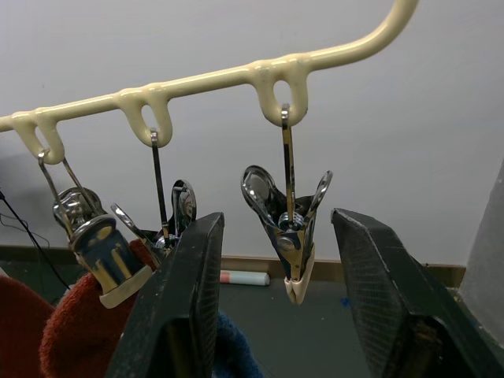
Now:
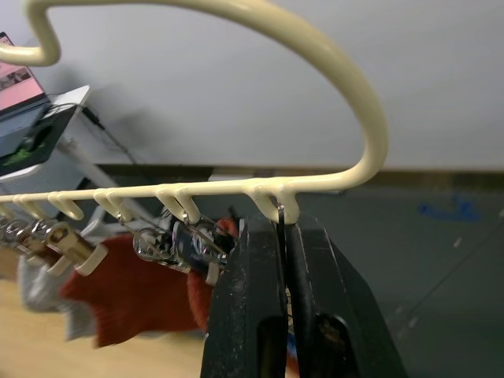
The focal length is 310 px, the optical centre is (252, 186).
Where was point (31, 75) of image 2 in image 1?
out of view
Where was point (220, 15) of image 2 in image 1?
moved
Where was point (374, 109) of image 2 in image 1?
moved
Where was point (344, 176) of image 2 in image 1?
moved
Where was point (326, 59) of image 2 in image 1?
moved
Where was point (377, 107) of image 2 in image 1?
moved
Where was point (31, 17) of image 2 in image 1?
moved
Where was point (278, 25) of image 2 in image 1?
moved
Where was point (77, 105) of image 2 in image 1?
out of view
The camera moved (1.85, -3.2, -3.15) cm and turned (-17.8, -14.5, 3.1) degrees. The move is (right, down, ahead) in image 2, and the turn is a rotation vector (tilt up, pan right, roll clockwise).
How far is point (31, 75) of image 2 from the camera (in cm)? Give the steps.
Match in image 1: out of view, so can't triangulate
Depth by eye ≈ 102.0 cm
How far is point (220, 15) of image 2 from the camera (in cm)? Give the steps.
Match in image 1: it moved, so can't triangulate
Depth by eye ≈ 7.5 cm
